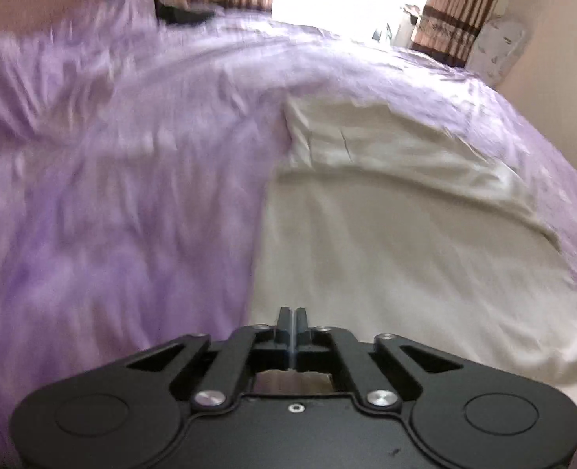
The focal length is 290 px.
1. Need the farther of the spot at pixel column 414, row 285 and the spot at pixel column 117, row 372 from the camera. Answer in a sentence.
Of the spot at pixel column 414, row 285 and the spot at pixel column 117, row 372, the one sitting further away is the spot at pixel column 414, row 285.
2. Determine whether the spot at pixel column 334, row 107 or the spot at pixel column 219, row 145 is closer to the camera. Answer in a sentence.
Between the spot at pixel column 334, row 107 and the spot at pixel column 219, row 145, the one that comes first in depth is the spot at pixel column 219, row 145.
3. Tell me the distance from the camera to the spot at pixel column 494, row 314. Answer in a sentence.
The depth of the spot at pixel column 494, row 314 is 0.264 meters.
4. the spot at pixel column 291, row 216 or the spot at pixel column 329, row 110 nearer to camera
Answer in a sentence.
Between the spot at pixel column 291, row 216 and the spot at pixel column 329, row 110, the one more in the foreground is the spot at pixel column 291, row 216.
5. Estimate, in the real 3D scene, the distance from the spot at pixel column 117, row 372 to the spot at pixel column 329, row 110. Answer in a sentence.
A string stretched from the spot at pixel column 117, row 372 to the spot at pixel column 329, row 110 would measure 0.524 meters.
6. Estimate the real-world distance between the spot at pixel column 291, row 216 and the spot at pixel column 219, row 145. Answer in a sentence.
The distance separating the spot at pixel column 291, row 216 and the spot at pixel column 219, row 145 is roughly 0.151 meters.
